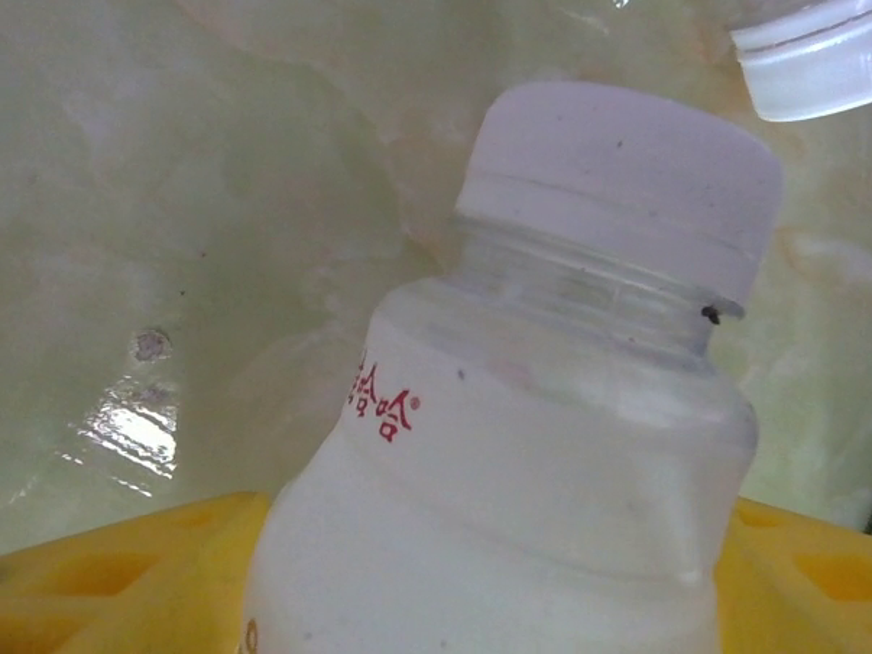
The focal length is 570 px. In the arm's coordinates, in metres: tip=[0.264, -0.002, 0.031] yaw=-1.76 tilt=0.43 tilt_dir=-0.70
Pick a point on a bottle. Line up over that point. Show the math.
Bottle: pixel (518, 488)
Spot straight below the gripper: (469, 483)
Error right in the picture ≈ 0.000 m
Error up in the picture ≈ 0.013 m
Picture right, in the arm's axes = (cos(yaw), sin(yaw)) = (cos(-1.76), sin(-1.76)) = (-0.188, -0.982)
Picture up, in the arm's axes = (-sin(yaw), cos(yaw)) = (0.982, -0.188)
Move = error right * picture right + error up * picture up = 0.000 * (-0.188, -0.982) + 0.013 * (0.982, -0.188) = (0.013, -0.002) m
Target = tip + move = (0.264, -0.002) + (0.013, -0.002) = (0.277, -0.004) m
Distance to move = sqrt(0.013^2 + (-0.002)^2) = 0.013 m
Lined up before moving (within 0.02 m)? 0.013 < 0.02, so yes
